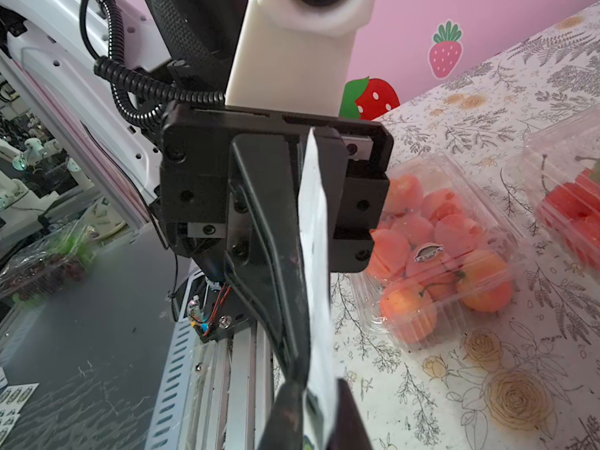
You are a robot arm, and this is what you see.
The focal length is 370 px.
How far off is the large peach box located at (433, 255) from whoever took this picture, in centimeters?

30.3 cm

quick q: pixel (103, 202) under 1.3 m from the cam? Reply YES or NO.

YES

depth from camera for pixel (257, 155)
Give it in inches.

5.5 in

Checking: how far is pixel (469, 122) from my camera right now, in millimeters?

522 mm

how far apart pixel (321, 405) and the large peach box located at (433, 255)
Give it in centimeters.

24.3 cm

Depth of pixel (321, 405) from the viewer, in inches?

3.3 in

